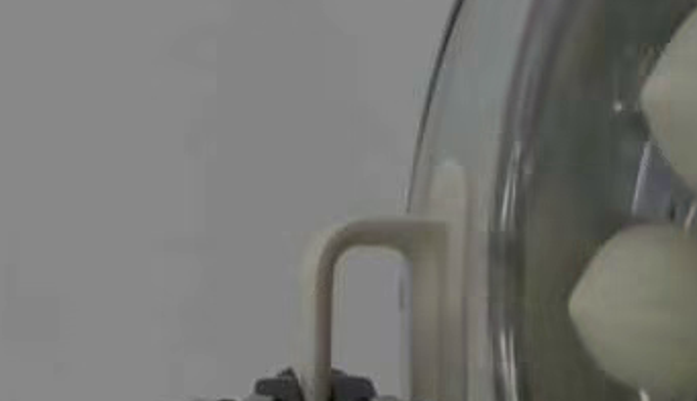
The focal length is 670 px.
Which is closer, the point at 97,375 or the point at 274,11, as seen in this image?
the point at 97,375

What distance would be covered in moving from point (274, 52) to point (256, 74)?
25 millimetres

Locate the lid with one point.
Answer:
(528, 146)

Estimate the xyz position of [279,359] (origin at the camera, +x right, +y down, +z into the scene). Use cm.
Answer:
(-5.4, 12.1, 50.8)

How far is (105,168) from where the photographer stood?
53.2 cm

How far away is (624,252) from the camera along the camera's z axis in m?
0.288

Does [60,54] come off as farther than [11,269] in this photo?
Yes

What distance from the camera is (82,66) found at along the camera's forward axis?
0.553 metres

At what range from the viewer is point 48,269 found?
0.506m

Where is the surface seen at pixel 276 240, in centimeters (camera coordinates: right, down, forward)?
(-5.7, 3.1, 52.2)

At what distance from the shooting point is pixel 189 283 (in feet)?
1.682

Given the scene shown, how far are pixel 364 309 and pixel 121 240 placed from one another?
200 mm

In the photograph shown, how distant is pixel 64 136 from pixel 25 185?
0.169 feet

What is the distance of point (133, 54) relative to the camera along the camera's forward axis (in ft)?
1.832

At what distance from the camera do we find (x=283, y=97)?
556mm

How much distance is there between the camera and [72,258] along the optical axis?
1.672 ft

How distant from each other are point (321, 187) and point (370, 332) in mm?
121
